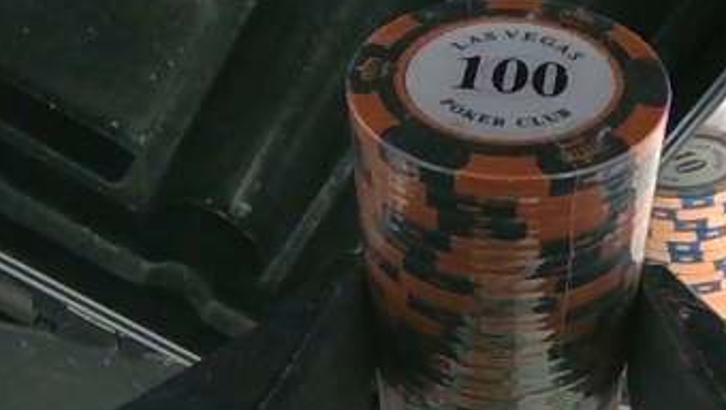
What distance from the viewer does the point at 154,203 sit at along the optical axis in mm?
286

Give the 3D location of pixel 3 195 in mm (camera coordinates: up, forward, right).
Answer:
(3, 273, -97)

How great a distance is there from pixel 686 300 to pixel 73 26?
213mm

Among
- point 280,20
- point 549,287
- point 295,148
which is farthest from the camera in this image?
point 295,148

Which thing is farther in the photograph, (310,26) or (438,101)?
(310,26)

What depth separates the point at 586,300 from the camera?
0.113 metres

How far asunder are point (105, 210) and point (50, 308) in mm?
57

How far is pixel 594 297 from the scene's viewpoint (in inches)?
4.48

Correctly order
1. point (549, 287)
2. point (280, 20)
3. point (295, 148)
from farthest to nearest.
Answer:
point (295, 148), point (280, 20), point (549, 287)

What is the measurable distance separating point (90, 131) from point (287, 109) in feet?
0.204

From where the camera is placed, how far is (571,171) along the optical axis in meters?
0.099

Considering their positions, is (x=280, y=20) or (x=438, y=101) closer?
(x=438, y=101)

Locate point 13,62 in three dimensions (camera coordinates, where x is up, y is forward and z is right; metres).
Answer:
(0.042, 0.289, -0.100)

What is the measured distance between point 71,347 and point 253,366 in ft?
0.893

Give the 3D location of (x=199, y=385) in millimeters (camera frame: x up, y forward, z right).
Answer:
(-18, 96, -15)

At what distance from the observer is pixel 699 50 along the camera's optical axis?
21.2 centimetres

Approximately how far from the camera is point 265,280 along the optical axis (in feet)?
0.941

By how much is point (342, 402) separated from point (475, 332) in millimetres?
20

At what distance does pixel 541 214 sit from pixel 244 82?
0.586 feet

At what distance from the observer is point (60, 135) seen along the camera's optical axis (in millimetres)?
288

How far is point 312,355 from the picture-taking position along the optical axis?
0.342 ft

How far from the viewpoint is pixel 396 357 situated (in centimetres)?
12.9
